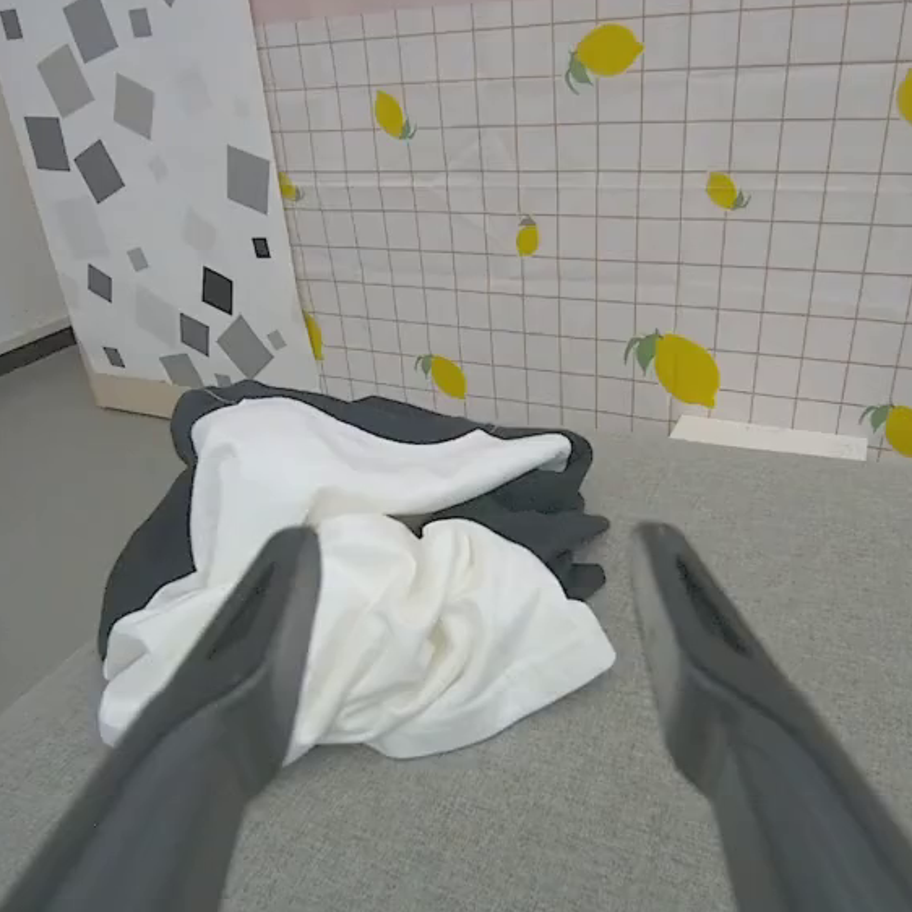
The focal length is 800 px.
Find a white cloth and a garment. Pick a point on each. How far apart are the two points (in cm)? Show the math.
White cloth: pixel (455, 641), depth ≈ 29.8 cm
Garment: pixel (534, 511), depth ≈ 37.8 cm
Offset in the image plane ≈ 6.1 cm
Depth offset = 37.8 - 29.8 = 8.0 cm
Straight-line distance = √(offset in the image plane² + depth offset²) = √(6.1² + 8.0²) = 10.1 cm
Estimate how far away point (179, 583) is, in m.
0.329
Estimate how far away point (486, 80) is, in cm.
95.0
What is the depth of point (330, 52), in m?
1.022
